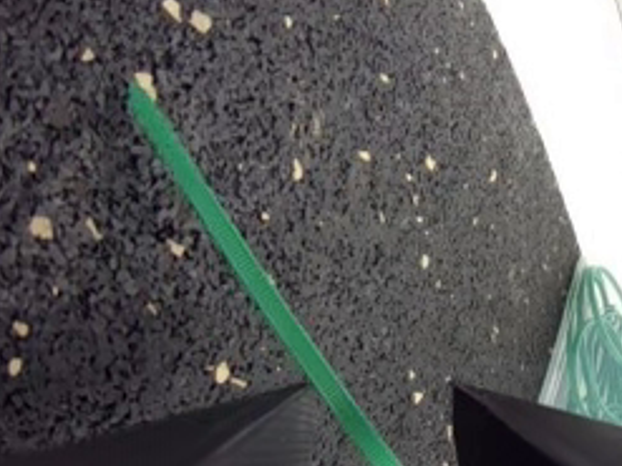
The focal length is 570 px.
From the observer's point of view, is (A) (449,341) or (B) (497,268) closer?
(A) (449,341)

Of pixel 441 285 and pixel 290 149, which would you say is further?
pixel 441 285

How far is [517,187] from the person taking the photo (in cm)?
26.5

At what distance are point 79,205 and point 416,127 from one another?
12.7cm

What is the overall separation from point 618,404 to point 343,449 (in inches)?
6.68

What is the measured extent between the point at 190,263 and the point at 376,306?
0.239 ft

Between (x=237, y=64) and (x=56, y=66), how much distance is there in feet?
0.162

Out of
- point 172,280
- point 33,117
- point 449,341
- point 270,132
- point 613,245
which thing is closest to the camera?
point 33,117

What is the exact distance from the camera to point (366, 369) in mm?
178

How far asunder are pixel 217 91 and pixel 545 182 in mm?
218

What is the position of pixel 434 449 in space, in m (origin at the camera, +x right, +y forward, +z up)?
(0.047, 0.209, -0.085)

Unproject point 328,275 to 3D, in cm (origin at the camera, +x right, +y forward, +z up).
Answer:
(0.5, 16.6, -1.2)

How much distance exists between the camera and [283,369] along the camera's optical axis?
0.152m

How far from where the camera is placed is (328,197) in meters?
0.165

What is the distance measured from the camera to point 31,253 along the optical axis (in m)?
0.102

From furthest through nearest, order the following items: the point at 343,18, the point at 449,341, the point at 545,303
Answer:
the point at 545,303
the point at 449,341
the point at 343,18

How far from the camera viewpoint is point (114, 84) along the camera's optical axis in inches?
4.54

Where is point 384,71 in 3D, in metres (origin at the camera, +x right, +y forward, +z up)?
(0.023, 0.185, 0.054)

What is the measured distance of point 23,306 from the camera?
0.331ft

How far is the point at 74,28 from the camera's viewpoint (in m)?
0.107

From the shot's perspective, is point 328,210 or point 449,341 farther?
point 449,341

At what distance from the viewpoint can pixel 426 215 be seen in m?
0.204

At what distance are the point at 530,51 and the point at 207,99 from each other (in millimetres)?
233
